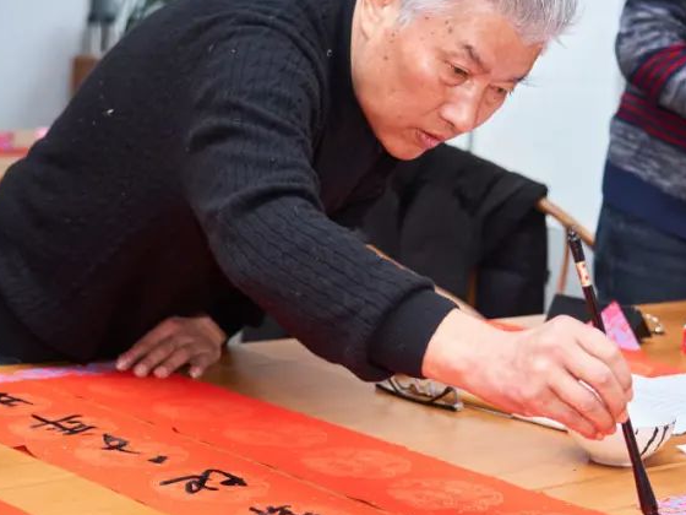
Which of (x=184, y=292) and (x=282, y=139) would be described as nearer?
(x=282, y=139)

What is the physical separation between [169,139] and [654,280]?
4.30 feet

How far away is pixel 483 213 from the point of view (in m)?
2.89

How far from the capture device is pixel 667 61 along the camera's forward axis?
2.40 meters

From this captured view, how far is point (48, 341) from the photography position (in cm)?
173

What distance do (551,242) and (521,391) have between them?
17.9 ft

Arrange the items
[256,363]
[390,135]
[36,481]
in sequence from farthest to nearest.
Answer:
[256,363]
[390,135]
[36,481]

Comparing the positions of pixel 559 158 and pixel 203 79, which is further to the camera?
pixel 559 158

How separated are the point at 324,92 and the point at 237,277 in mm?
249

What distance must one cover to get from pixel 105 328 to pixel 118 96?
0.93 feet

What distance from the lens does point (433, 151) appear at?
9.47 ft

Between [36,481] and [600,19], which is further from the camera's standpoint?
[600,19]

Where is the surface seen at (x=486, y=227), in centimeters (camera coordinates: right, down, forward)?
(27, -6, 290)

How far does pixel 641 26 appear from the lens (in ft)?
8.03

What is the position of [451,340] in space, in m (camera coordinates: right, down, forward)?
(0.09, 0.07, 1.26)

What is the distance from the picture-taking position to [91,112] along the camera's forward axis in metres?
1.61

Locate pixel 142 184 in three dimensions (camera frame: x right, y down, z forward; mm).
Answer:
(-199, -72, 1563)

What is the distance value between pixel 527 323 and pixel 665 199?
527 mm

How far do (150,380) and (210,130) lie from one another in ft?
1.37

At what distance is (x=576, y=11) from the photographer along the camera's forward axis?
1.44 metres

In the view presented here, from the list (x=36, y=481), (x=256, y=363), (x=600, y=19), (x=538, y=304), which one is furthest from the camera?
(x=600, y=19)

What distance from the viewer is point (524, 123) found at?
6.72 metres

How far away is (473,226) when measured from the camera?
9.47 feet
